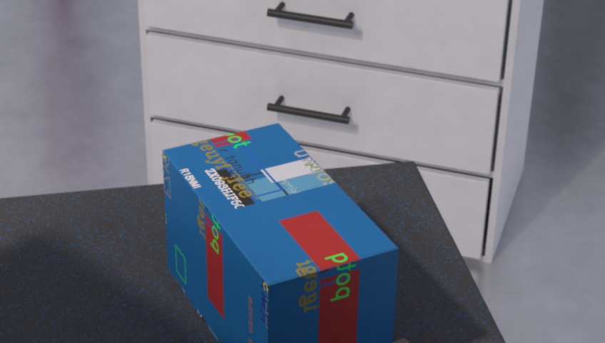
Estimate depth: the box seen at (275,244). Roughly is fine. It's roughly 0.6 m from the lens.
Estimate depth: pixel (178,283). Roughly is fine. It's roughly 0.7 m from the lens.
Estimate depth: pixel (373,321). Roughly is fine. It's roughly 0.6 m from the lens.
Estimate depth: pixel (600,212). Roughly is fine. It's roughly 2.0 m from the lens.
Estimate depth: pixel (532,236). Roughly is fine. It's roughly 1.9 m from the lens.
Estimate depth: pixel (408,78). Roughly is fine. It's roughly 1.7 m from the lens.
How far away does pixel (20,195) sit from the point where this was shot? Roughly is fine. About 2.0 m from the camera.
How far into the scene is pixel (260,199), counting from the camera? Roughly is fine. Pixel (260,199) sits about 0.6 m away.
